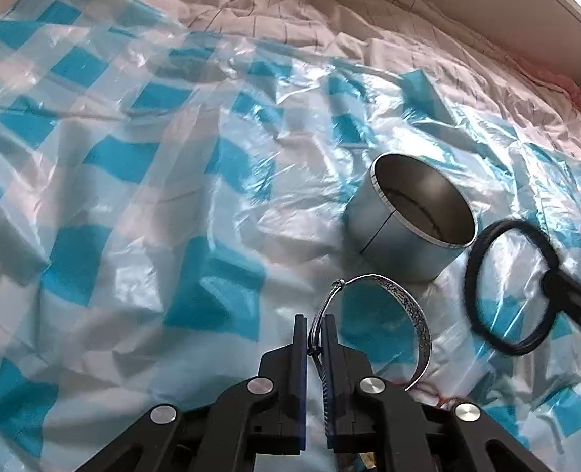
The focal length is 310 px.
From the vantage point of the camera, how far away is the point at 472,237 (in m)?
0.21

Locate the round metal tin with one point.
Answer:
[405,239]

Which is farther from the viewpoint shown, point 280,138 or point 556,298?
point 280,138

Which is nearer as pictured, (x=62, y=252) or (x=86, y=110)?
(x=62, y=252)

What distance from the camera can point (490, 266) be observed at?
25.5 cm

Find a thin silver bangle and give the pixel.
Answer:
[409, 308]

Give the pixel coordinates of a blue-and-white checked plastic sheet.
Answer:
(84, 200)

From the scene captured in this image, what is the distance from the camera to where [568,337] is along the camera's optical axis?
0.687 feet

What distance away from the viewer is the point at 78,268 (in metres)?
0.16

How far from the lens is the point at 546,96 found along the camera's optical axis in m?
0.71

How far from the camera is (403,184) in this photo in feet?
0.85

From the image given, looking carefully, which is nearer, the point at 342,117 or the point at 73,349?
the point at 73,349

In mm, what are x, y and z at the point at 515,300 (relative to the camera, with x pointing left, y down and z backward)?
(-194, 55, -215)

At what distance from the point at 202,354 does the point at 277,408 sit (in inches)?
3.49

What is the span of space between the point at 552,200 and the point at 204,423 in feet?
1.69

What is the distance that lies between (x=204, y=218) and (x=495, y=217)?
1.001 ft

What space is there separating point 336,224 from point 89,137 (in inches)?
8.96

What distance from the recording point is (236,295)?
0.17m

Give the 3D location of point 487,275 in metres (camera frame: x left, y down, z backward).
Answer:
(-0.182, 0.036, -0.247)

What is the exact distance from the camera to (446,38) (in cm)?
62.0
